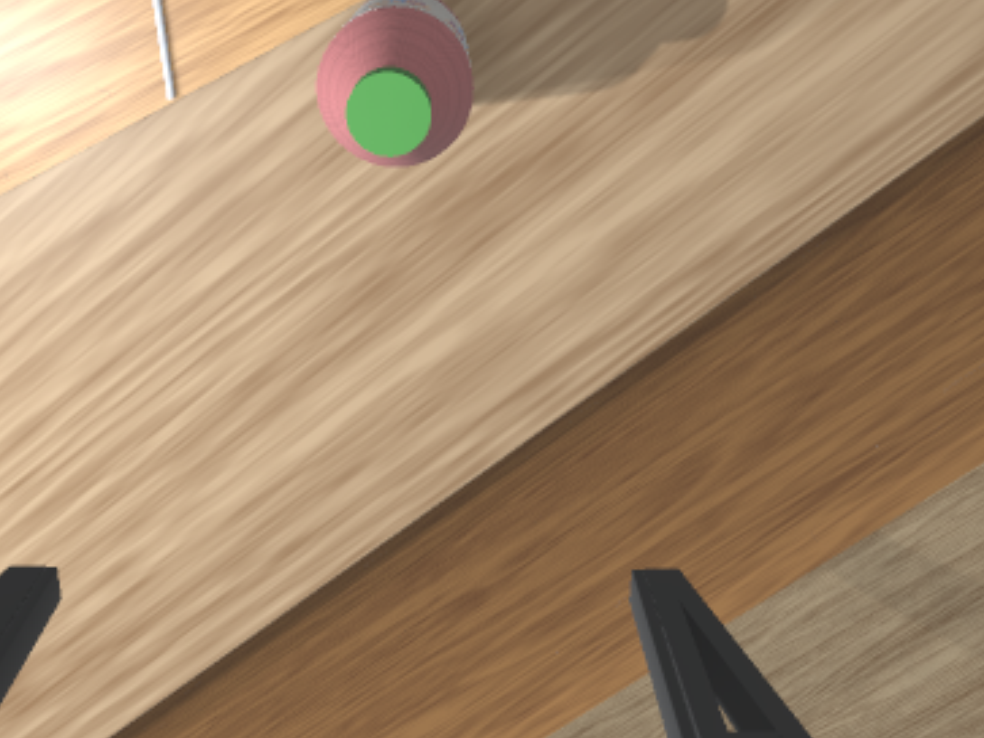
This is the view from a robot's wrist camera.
gripper approach distance the bottle: 24.7 cm
pixel (456, 202) L-R distance from jaws: 1.7 cm right
fingertip plane to pixel (456, 202): 41.0 cm
the bottle height off gripper centerline, wrist view: 1.4 cm up
